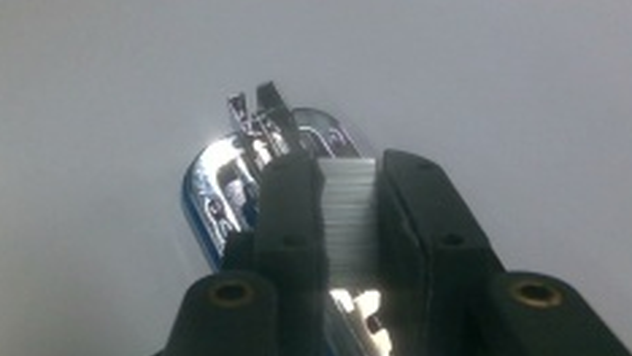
The distance between the lens and pixel (98, 76) is 21.7 cm.
Measured from the camera, pixel (1, 300) is 17.6 cm away.
Along the camera's viewing axis, pixel (538, 327) is 6.5 cm out.
